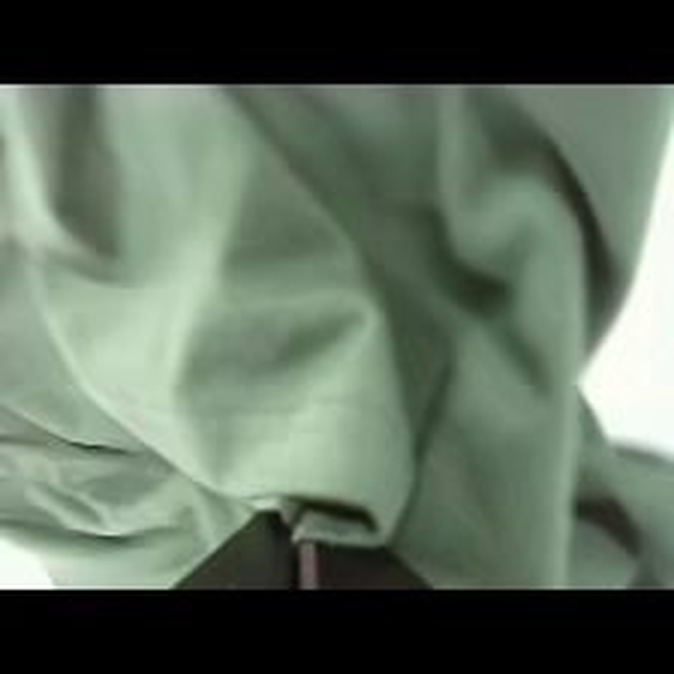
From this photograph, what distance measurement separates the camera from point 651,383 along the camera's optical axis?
0.526 feet

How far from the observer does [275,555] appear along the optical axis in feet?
0.48

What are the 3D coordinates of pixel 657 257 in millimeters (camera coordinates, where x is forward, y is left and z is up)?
(153, -80, 26)

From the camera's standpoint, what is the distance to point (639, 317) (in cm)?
15.8

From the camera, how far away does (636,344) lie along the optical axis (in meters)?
0.16

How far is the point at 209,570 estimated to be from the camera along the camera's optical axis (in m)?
0.14

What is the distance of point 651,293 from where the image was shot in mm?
155

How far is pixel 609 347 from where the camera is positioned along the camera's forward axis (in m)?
0.16

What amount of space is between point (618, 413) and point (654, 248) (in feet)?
0.13

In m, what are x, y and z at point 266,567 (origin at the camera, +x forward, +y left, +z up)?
(0.140, 0.005, -0.039)

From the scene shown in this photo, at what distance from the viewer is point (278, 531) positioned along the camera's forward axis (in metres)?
0.16

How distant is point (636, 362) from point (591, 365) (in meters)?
0.01

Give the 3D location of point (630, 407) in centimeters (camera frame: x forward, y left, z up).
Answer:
(16.5, -8.0, -0.8)

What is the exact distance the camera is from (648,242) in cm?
15.3
